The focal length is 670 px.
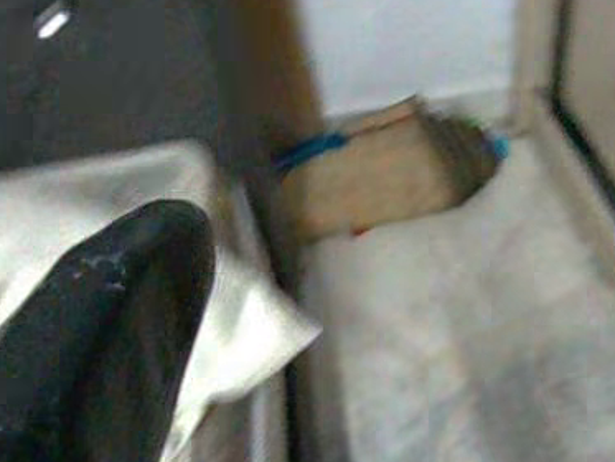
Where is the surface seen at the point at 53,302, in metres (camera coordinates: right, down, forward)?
(-0.025, 0.007, 0.071)

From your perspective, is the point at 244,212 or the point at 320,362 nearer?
the point at 244,212

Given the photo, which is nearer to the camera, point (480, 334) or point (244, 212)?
point (244, 212)

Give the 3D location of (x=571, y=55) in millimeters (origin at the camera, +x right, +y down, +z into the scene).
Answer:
(414, -276, 1005)

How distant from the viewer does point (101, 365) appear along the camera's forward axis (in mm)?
66

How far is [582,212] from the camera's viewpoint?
102.6 centimetres

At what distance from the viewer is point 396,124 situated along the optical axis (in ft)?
3.826

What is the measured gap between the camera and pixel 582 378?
87.2cm

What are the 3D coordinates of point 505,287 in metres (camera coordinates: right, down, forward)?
(0.295, 0.085, 0.982)

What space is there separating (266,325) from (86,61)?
333 mm

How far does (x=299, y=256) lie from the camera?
3.459 feet

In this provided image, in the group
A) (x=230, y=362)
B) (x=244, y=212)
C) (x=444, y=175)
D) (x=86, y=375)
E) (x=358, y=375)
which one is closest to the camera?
(x=86, y=375)

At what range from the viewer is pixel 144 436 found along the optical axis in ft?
0.257

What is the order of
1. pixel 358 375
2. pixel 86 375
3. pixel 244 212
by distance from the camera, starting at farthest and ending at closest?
pixel 358 375
pixel 244 212
pixel 86 375

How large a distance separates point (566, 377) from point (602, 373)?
0.049m

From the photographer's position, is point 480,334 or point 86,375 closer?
point 86,375

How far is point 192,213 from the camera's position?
0.098m

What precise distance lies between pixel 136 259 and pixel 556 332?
933 millimetres

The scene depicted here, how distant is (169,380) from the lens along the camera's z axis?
0.283ft

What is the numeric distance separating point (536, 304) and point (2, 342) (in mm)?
963

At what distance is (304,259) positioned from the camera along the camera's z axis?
1.066 m

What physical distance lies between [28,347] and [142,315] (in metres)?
0.012

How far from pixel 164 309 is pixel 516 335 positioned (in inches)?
35.84
